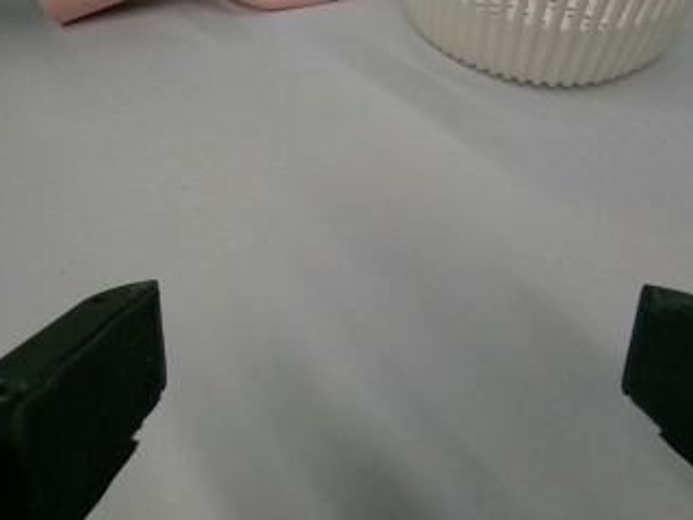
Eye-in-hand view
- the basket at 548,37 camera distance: 20.6 cm.
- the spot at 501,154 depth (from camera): 20.8 cm.
